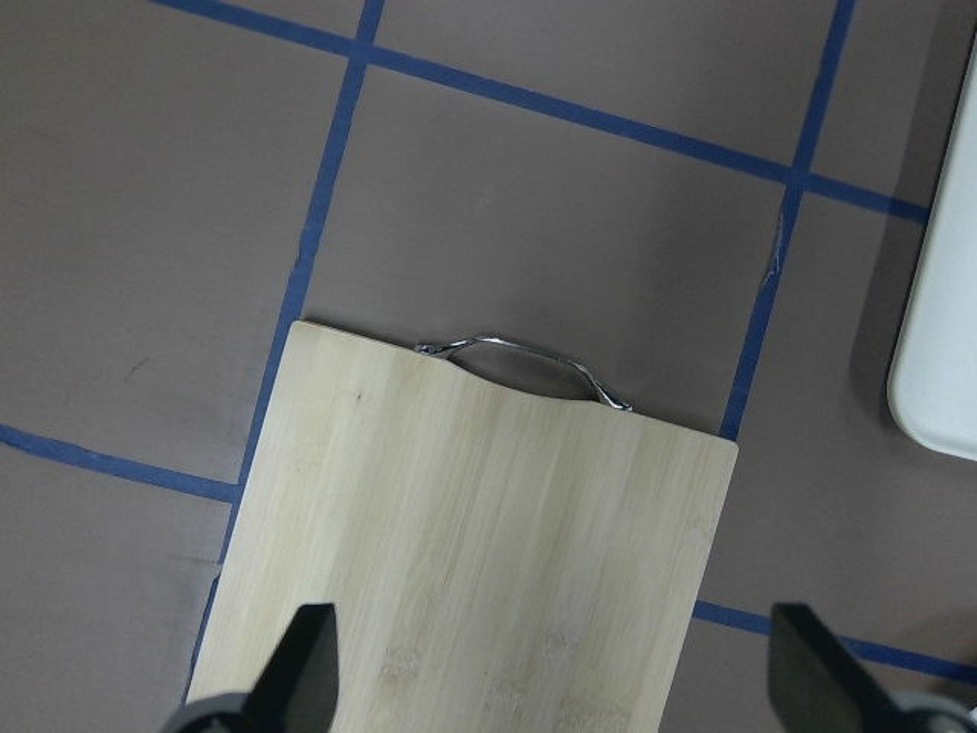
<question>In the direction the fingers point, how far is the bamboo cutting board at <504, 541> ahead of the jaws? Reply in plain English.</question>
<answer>Estimated 203 mm.</answer>
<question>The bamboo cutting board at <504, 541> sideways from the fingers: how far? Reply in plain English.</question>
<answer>About 8 mm left.</answer>
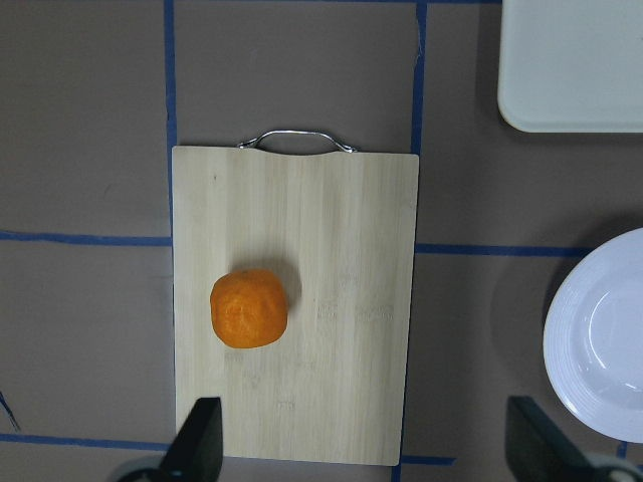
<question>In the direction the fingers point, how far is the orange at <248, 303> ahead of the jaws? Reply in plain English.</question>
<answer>Estimated 247 mm.</answer>
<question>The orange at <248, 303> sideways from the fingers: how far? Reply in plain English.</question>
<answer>About 81 mm left.</answer>
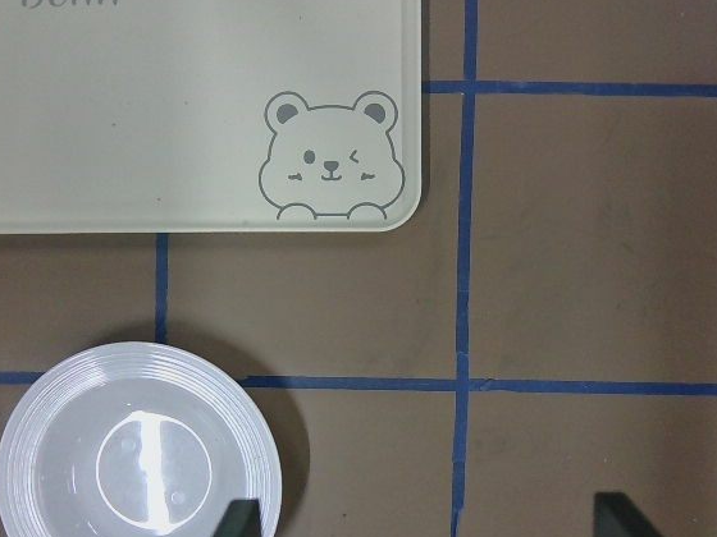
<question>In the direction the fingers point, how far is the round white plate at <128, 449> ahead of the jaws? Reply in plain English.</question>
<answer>Estimated 310 mm.</answer>
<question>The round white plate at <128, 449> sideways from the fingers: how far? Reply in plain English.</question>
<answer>About 216 mm left.</answer>
